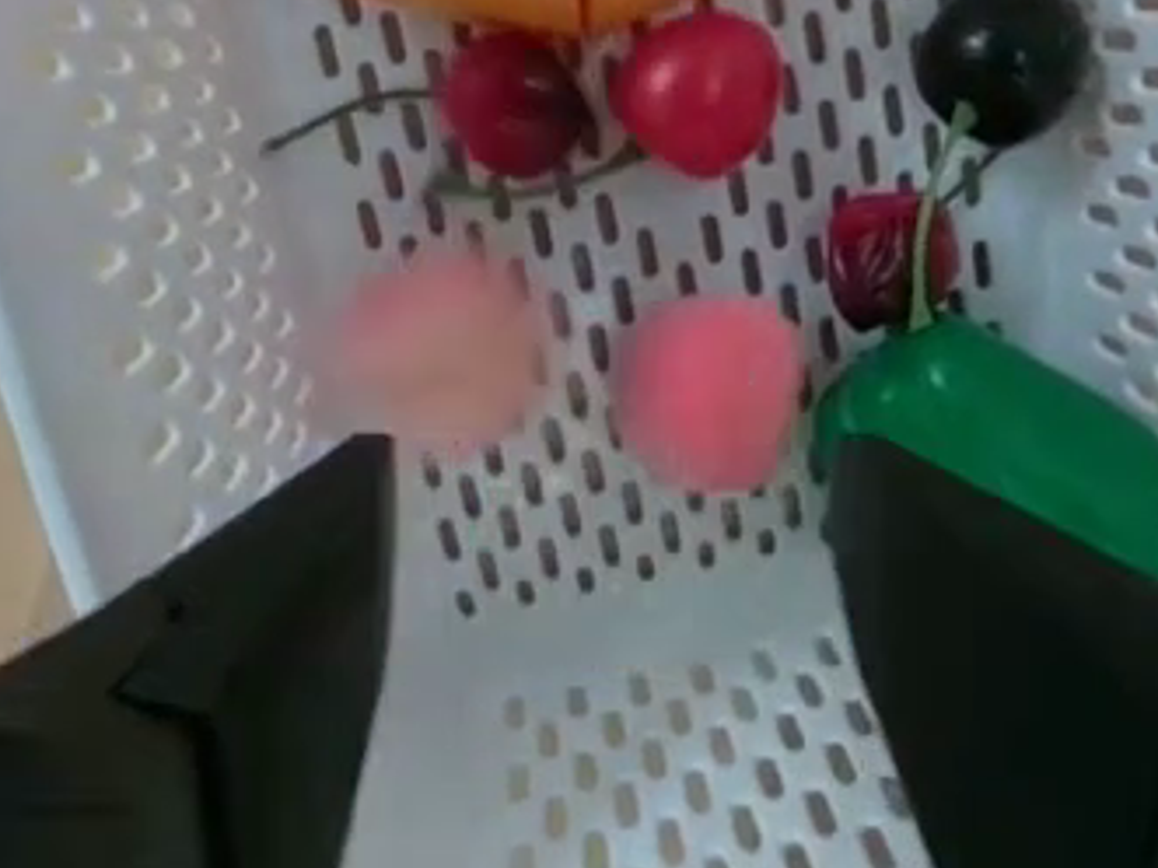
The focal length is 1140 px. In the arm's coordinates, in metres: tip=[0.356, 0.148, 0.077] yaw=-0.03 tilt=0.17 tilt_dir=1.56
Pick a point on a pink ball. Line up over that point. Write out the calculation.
Pink ball: pixel (708, 386)
Spot straight below the gripper: (596, 324)
Offset right in the picture ~ 0.016 m
Offset up in the picture ~ -0.006 m
Picture right, in the arm's axes = (cos(yaw), sin(yaw)) = (cos(-0.03), sin(-0.03)) = (1.000, -0.030)
Picture up, in the arm's axes = (-sin(yaw), cos(yaw)) = (0.030, 1.000)
Move = offset right * picture right + offset up * picture up = 0.016 * (1.000, -0.030) + (-0.006) * (0.030, 1.000) = (0.016, -0.006) m
Target = tip + move = (0.356, 0.148) + (0.016, -0.006) = (0.372, 0.142) m
Length of the move = sqrt(0.016**2 + (-0.006)**2) = 0.017 m
Lined up to begin with (within 0.02 m)? 0.017 < 0.02, so yes
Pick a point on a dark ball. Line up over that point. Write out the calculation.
Dark ball: pixel (1005, 50)
Spot straight below the gripper: (596, 324)
Offset right in the picture ~ 0.060 m
Offset up in the picture ~ 0.044 m
Picture right, in the arm's axes = (cos(yaw), sin(yaw)) = (cos(-0.03), sin(-0.03)) = (1.000, -0.030)
Picture up, in the arm's axes = (-sin(yaw), cos(yaw)) = (0.030, 1.000)
Move = offset right * picture right + offset up * picture up = 0.060 * (1.000, -0.030) + 0.044 * (0.030, 1.000) = (0.061, 0.042) m
Target = tip + move = (0.356, 0.148) + (0.061, 0.042) = (0.417, 0.190) m
Length of the move = sqrt(0.061**2 + 0.042**2) = 0.074 m
Lined up to begin with (within 0.02 m)? 0.074 >= 0.02, so no
